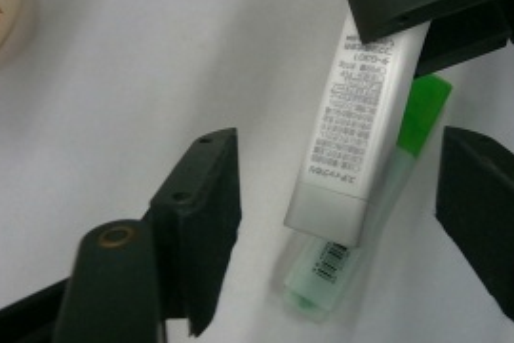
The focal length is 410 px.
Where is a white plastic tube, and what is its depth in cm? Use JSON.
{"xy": [353, 141], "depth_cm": 10.2}
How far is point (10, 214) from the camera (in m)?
0.174
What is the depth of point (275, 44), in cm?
20.3
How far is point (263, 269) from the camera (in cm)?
18.0
